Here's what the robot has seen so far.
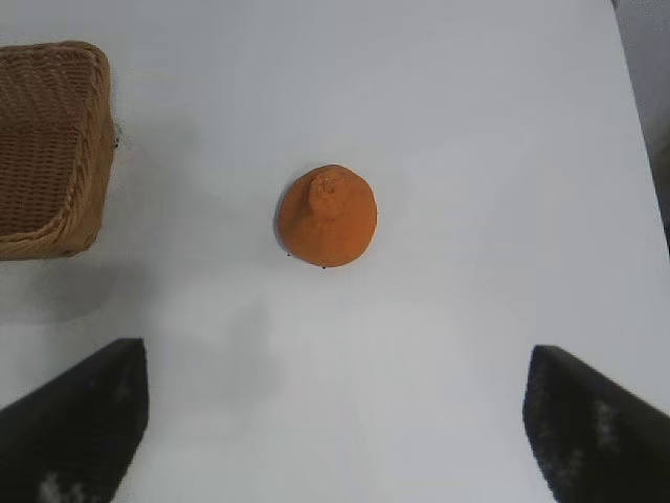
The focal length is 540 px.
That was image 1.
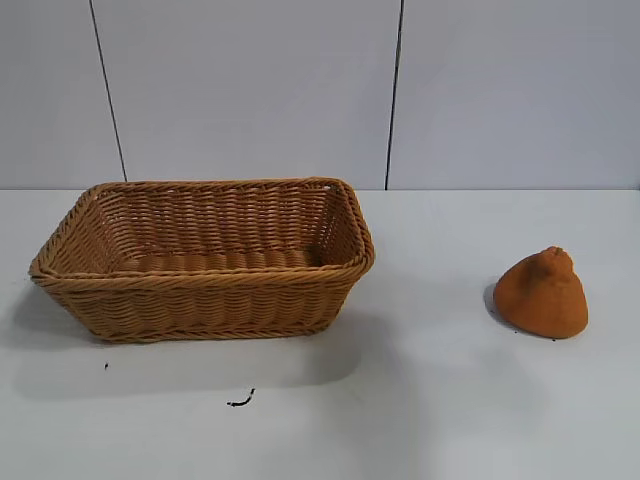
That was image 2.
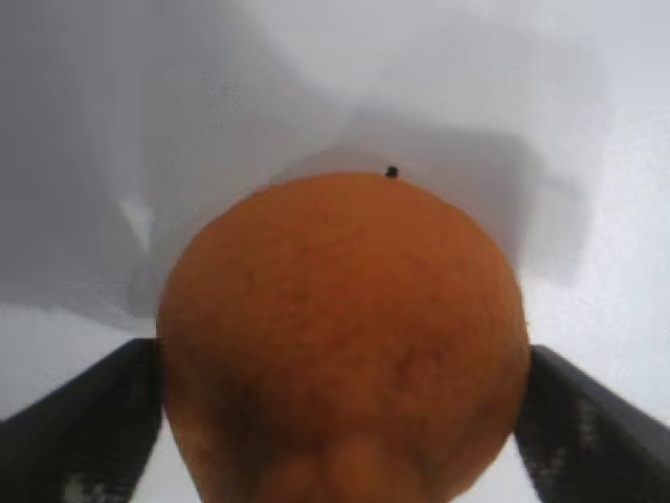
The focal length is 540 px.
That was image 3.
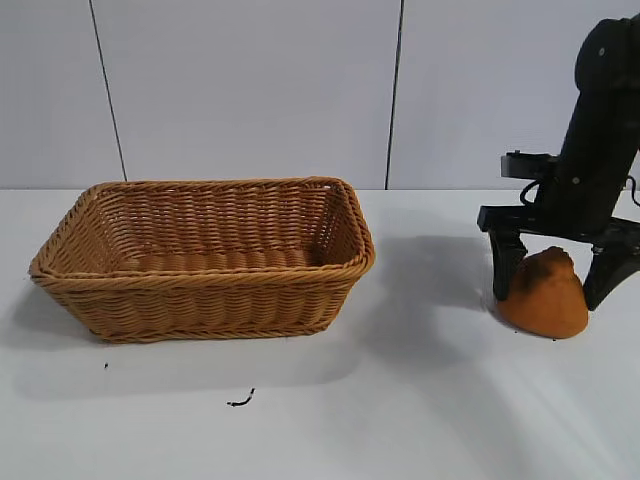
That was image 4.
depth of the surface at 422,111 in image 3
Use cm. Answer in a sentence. Along the camera's viewing axis, the surface at 422,111 in image 3 is 12.4 centimetres out.
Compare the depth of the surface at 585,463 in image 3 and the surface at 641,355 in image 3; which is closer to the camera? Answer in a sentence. Between the surface at 641,355 in image 3 and the surface at 585,463 in image 3, the nearer to the camera turns out to be the surface at 585,463 in image 3.
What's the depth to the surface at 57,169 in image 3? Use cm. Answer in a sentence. The camera is separated from the surface at 57,169 in image 3 by 13.6 centimetres.
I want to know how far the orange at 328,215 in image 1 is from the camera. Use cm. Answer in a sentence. The distance from the camera to the orange at 328,215 in image 1 is 37.1 centimetres.
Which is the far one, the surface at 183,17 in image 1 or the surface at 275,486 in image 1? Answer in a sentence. As for the surface at 183,17 in image 1 and the surface at 275,486 in image 1, the farther away is the surface at 183,17 in image 1.
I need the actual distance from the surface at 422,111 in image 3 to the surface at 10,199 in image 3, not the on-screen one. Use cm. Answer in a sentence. From the surface at 422,111 in image 3 to the surface at 10,199 in image 3 it is 10.7 centimetres.
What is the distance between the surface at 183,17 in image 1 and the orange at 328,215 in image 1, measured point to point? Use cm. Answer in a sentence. Going straight from the surface at 183,17 in image 1 to the orange at 328,215 in image 1 covers 23.6 centimetres.
